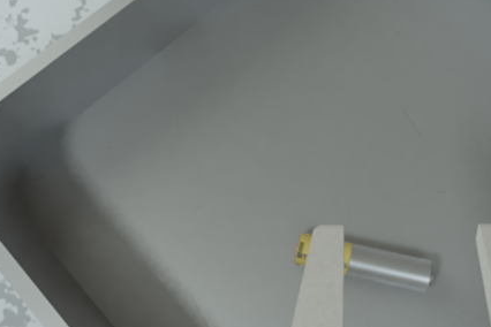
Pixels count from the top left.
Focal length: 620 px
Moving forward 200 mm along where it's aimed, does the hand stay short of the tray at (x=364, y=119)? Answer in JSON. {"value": false}
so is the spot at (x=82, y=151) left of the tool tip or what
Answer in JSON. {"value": true}
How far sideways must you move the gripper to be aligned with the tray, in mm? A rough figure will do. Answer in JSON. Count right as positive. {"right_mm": -4}
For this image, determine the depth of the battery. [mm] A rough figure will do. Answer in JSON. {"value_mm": 199}
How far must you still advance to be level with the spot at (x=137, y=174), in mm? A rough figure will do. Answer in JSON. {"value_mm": 80}
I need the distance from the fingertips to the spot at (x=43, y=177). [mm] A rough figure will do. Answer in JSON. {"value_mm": 154}
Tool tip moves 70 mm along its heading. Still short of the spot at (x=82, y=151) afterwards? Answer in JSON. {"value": true}
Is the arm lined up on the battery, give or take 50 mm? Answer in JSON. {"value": false}
